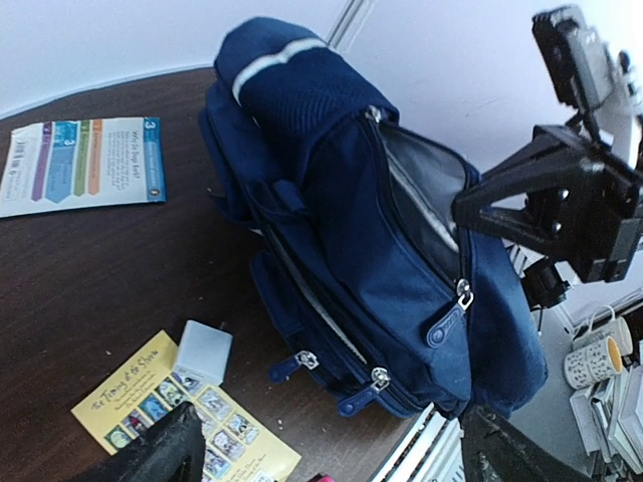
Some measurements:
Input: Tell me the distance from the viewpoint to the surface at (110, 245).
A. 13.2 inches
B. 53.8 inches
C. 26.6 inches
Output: A.
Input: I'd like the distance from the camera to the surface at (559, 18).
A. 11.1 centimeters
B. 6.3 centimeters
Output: A.
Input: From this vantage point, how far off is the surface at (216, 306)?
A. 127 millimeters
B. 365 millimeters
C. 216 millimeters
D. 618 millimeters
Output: B.
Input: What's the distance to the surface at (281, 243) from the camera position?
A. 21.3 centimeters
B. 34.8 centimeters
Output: A.
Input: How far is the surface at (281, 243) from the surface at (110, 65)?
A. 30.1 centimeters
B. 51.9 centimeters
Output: B.
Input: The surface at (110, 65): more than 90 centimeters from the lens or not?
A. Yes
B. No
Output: B.
